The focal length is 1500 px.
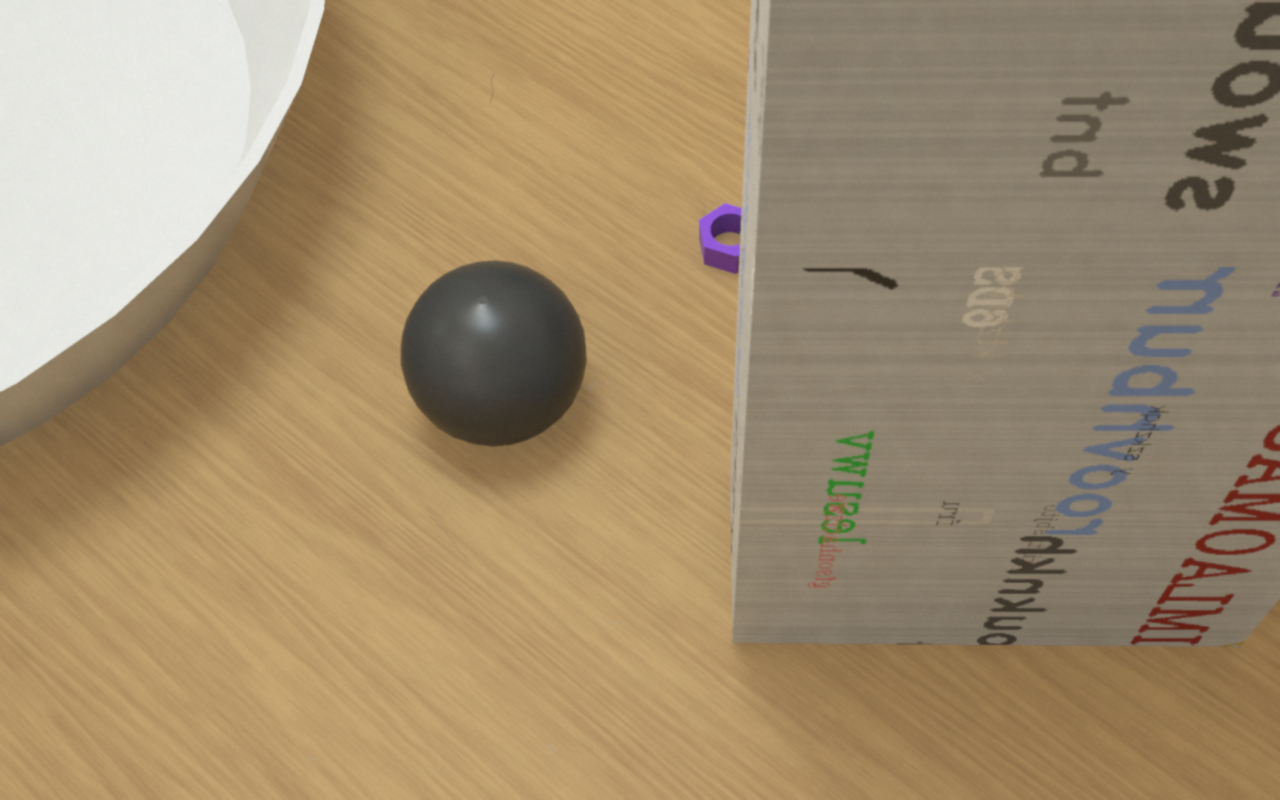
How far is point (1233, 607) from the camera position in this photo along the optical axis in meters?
0.265

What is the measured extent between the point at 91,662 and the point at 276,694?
37mm

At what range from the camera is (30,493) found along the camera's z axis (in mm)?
307

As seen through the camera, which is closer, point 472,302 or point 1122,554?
point 1122,554

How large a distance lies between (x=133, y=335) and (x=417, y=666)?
9.0 cm

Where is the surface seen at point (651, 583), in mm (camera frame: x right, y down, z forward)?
(2, 36, 292)

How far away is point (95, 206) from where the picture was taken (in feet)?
1.115

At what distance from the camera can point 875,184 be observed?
0.551 feet

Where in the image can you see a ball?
[493, 353]

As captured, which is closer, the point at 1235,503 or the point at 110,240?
the point at 1235,503

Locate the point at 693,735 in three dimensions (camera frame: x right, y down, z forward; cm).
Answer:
(1.0, 6.2, 27.6)

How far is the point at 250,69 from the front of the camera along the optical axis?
0.359 meters

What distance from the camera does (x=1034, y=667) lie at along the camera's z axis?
11.06 inches

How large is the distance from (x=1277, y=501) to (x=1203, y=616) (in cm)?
4.5

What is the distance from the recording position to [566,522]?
299 millimetres

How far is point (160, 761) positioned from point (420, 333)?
92 millimetres

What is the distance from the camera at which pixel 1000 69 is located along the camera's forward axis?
0.152 metres

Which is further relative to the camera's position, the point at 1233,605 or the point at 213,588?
the point at 213,588
